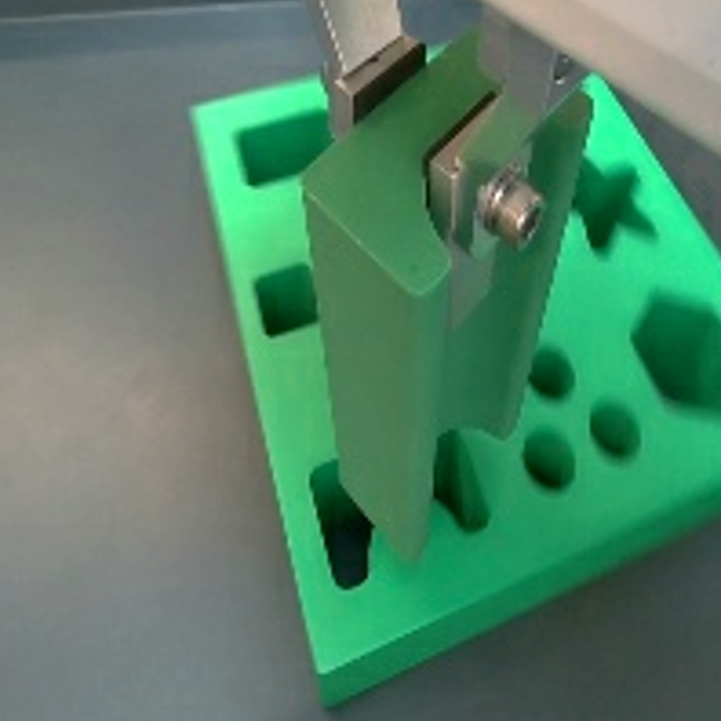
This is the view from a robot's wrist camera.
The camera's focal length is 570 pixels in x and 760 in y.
What is the distance between the camera and the point at (544, 580)?
=> 21.8 centimetres
Taking 11 centimetres as the threshold, is the point at (631, 9) beyond it from the camera?
=> no
Work out which of the point at (416, 558) and the point at (639, 165) is closer to the camera.
=> the point at (416, 558)
Say how far the point at (416, 558) is from the point at (631, 9).
=> 14.6 centimetres
Depth estimate for the point at (187, 588), please.
=> 24.7 centimetres
Work out how far the point at (700, 304) is from the camera's viewpoint.
=> 26.2 centimetres
